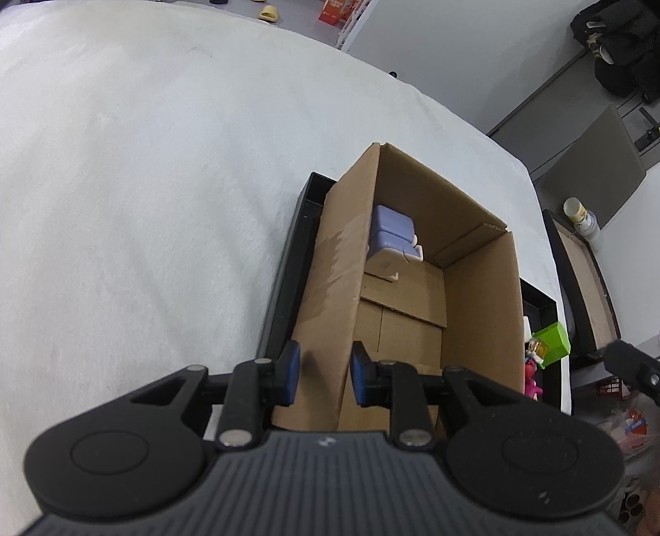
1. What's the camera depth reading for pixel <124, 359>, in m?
0.173 metres.
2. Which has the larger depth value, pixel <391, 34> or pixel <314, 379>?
The more distant is pixel <391, 34>.
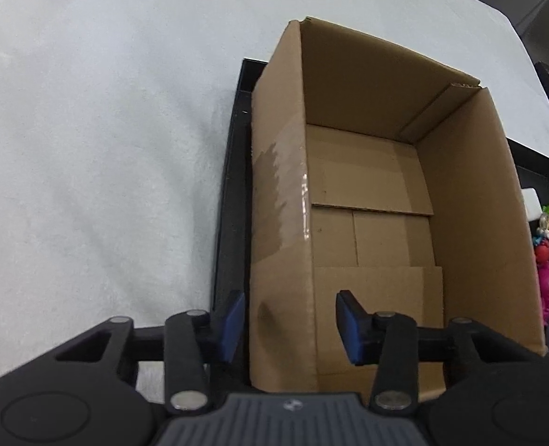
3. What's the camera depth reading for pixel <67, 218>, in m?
0.206 metres.
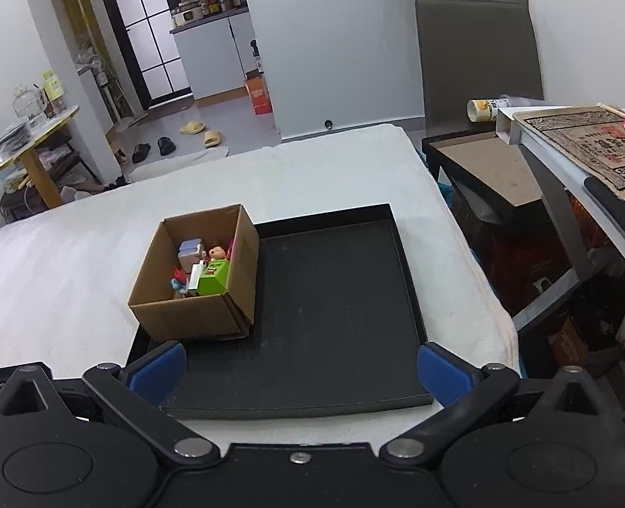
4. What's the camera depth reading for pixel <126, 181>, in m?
2.015 metres.
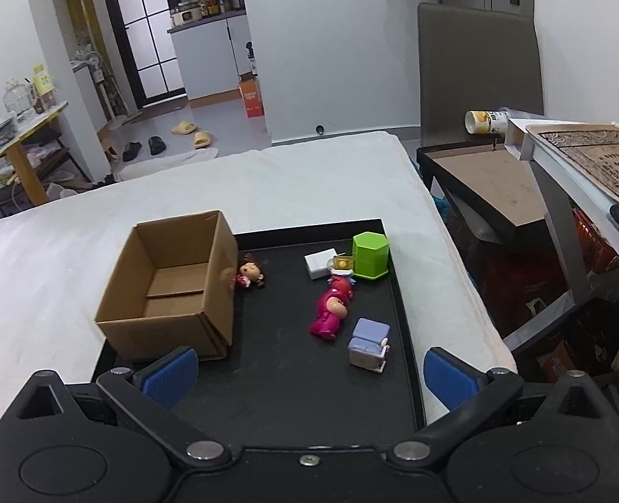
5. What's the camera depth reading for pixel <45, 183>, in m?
1.423 metres.
